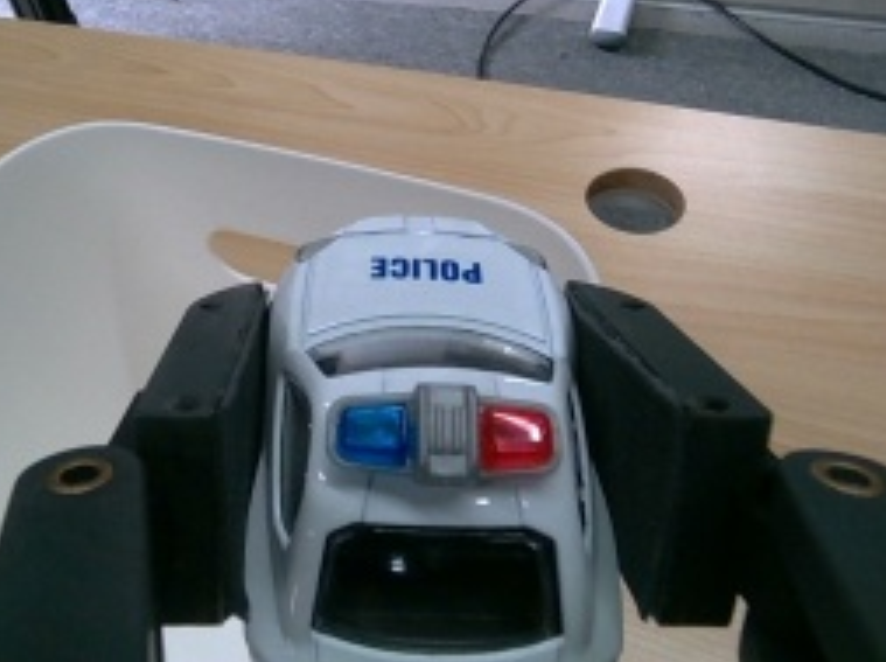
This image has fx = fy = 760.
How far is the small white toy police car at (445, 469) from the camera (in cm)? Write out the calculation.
Real span ≈ 3.6 cm
Edge pixels: (260, 469), (590, 469)
Span in the image = 590 − 260 = 330 px
Distance = focal length × real span / span in the image = 760 × 3.6 / 330 = 8.3 cm
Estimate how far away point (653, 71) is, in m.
1.50
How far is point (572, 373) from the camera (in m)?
0.09
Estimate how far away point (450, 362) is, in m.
0.09
